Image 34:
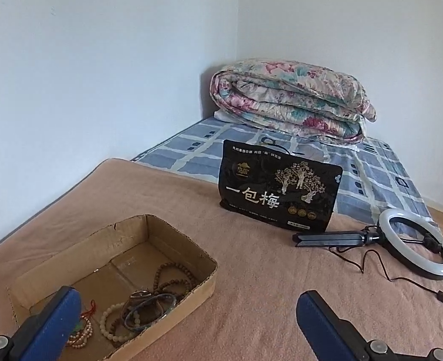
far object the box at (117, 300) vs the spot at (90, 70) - the spot at (90, 70)
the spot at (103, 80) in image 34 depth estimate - 60.5 cm
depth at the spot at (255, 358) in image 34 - 27.2 cm
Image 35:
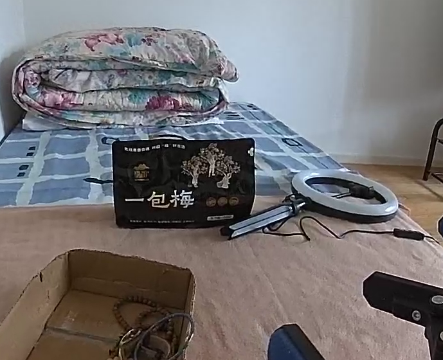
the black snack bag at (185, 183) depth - 64.8 cm
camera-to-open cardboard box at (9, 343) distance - 32.5 cm
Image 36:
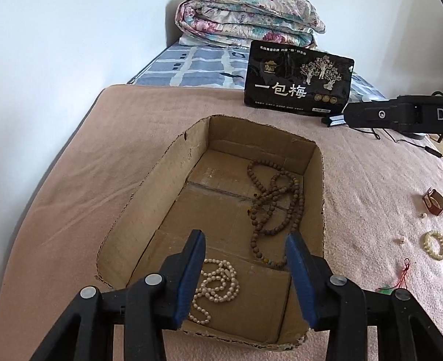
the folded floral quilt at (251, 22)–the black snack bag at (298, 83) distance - 72.1 cm
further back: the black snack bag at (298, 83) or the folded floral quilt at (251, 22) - the folded floral quilt
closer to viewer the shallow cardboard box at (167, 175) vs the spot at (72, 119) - the shallow cardboard box at (167, 175)
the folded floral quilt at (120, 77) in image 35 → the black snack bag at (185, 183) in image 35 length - 72.7 cm
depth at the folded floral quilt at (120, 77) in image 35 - 123.6 cm
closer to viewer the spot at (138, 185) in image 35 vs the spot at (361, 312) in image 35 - the spot at (361, 312) in image 35
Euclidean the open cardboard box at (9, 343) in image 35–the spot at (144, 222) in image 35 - 34.6 cm
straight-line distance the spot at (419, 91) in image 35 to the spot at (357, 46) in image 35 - 54.9 cm
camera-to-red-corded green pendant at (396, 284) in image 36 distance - 19.8 cm
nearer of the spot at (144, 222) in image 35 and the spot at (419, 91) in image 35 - the spot at (144, 222) in image 35
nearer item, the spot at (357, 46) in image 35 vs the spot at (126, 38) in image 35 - the spot at (126, 38) in image 35
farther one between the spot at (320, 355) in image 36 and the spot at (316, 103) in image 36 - the spot at (316, 103) in image 36
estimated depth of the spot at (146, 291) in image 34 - 31.1 cm
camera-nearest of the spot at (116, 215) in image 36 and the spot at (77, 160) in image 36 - the spot at (116, 215) in image 36
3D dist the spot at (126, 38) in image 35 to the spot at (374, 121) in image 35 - 153.4 cm
